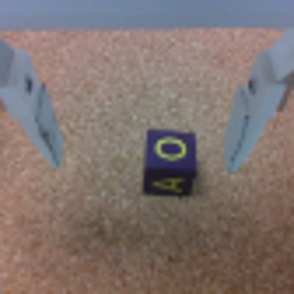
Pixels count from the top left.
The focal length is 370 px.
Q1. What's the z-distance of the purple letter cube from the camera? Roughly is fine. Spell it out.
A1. twenty-five centimetres

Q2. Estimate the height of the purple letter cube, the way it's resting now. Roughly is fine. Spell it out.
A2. three centimetres

